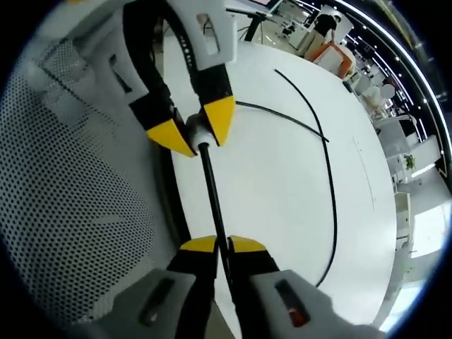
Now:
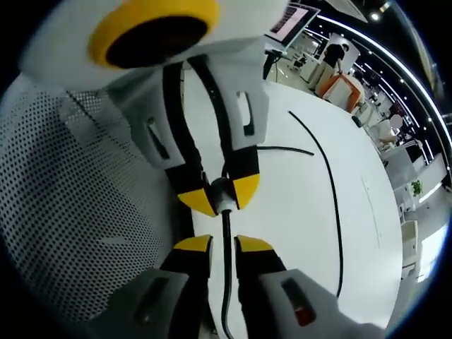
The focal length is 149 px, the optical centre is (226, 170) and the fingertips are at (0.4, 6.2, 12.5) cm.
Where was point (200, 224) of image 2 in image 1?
[186, 194]
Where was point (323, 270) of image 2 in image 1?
[316, 241]
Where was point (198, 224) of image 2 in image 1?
[184, 194]
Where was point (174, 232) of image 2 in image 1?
[163, 208]
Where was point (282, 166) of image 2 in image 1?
[270, 126]
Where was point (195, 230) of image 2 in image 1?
[182, 202]
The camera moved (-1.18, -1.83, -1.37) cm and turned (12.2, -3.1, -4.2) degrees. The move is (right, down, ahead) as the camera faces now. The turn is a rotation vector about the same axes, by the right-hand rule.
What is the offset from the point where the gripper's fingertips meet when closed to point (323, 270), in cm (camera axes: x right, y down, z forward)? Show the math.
Same point in image 1: (316, 241)
Lens distortion: too large to triangulate
Depth ≈ 19.4 cm
Right of the camera ≈ 18.9 cm
Down from the camera ≈ 19.3 cm
From the fingertips = (right, down, depth) − fingertips = (18.9, 19.3, 19.4) − (0.4, 6.2, 12.5) = (18.5, 13.1, 6.9) cm
Between the fingers? no
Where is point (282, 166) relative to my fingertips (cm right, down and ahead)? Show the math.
Same point in image 1: (270, 126)
Lens distortion: small
Corrected for the turn = (270, 126) rotated by (-12.2, 3.1, 4.2) degrees = (279, 162)
Disparity in y = 162 − 166 = -4 px, too small to triangulate
Depth ≈ 28.6 cm
Right of the camera ≈ 11.4 cm
Down from the camera ≈ -0.9 cm
From the fingertips = (right, down, depth) − fingertips = (11.4, -0.9, 28.6) − (0.4, 6.2, 12.5) = (11.0, -7.1, 16.1) cm
Between the fingers? no
